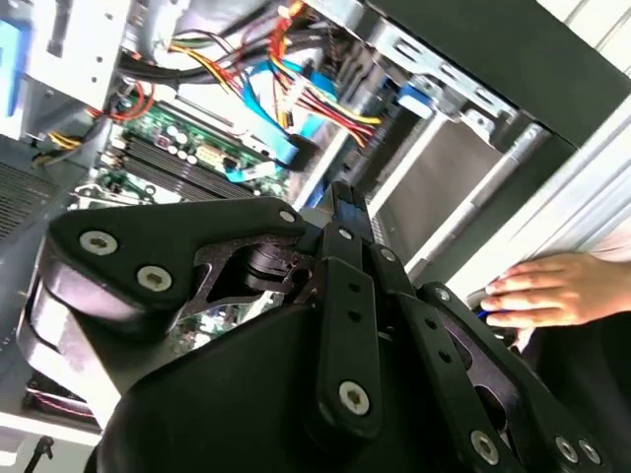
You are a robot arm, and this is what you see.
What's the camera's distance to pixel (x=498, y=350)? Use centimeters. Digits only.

10.6

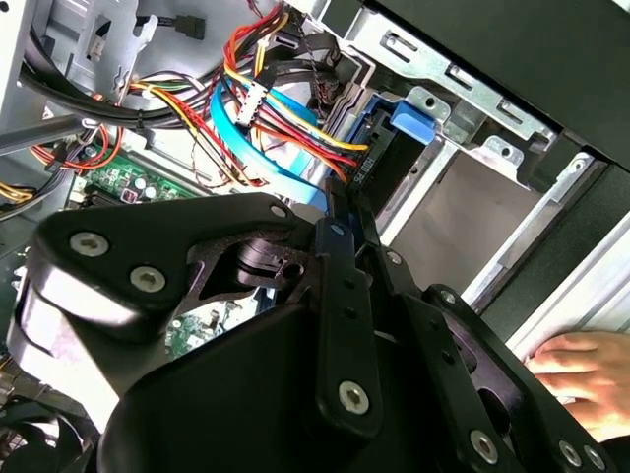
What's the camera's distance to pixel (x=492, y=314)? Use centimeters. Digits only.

16.0

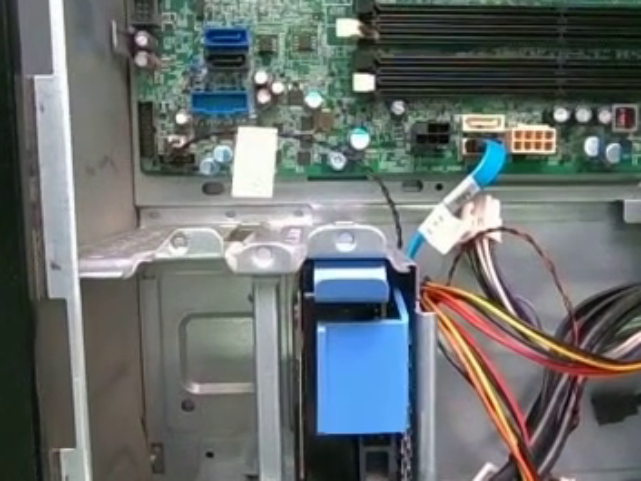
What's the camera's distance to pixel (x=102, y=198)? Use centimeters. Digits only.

25.9

